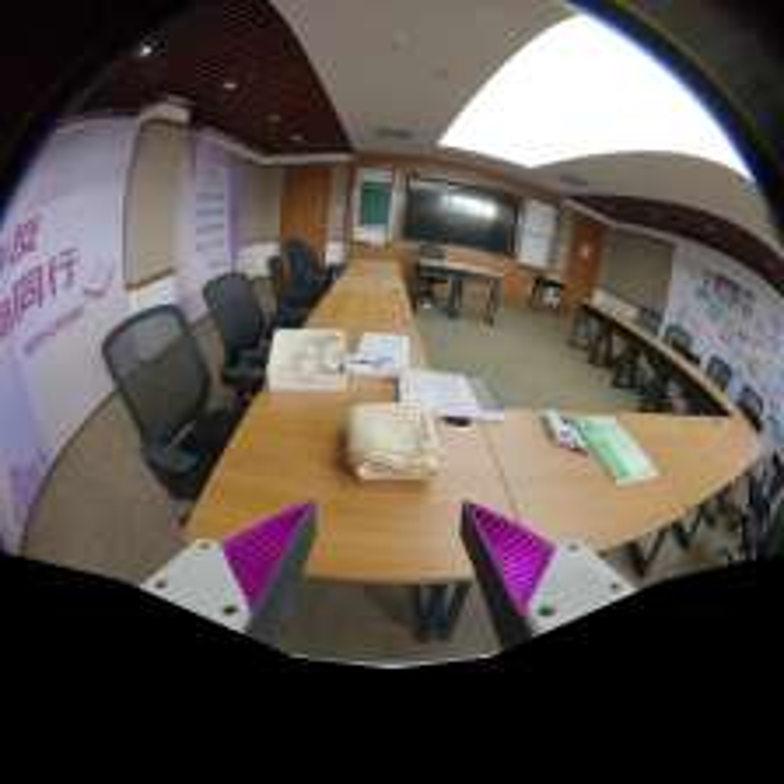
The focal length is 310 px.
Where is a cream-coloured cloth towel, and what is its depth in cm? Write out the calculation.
Pixel: (386, 439)
Edge pixels: (348, 441), (435, 441)
Span in the image = 435 - 348 = 87 px
Actual span ~ 17.3 cm
Depth = focal length * actual span / span in the image = 310 * 17.3 / 87 = 61.6 cm
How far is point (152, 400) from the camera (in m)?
0.826
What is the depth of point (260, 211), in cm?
471.9
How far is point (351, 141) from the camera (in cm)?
361.9
